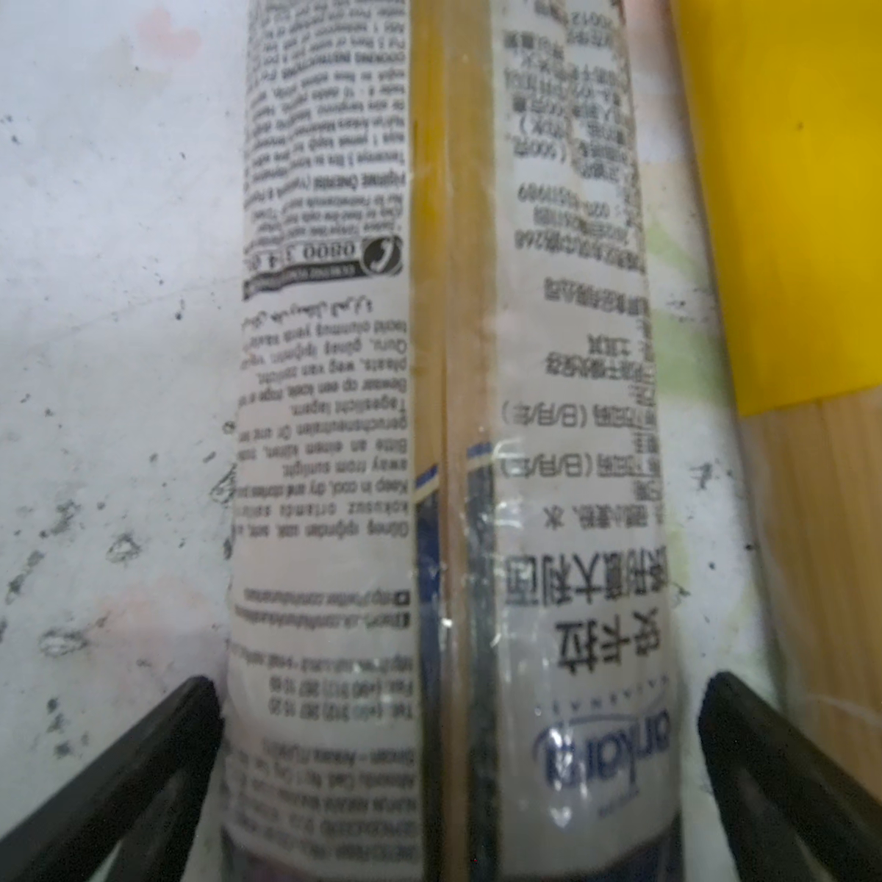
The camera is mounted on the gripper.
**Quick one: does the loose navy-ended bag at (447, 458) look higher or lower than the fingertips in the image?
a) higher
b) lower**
a

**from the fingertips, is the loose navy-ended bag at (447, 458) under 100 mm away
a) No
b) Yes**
b

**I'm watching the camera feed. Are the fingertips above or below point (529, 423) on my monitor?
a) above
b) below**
b

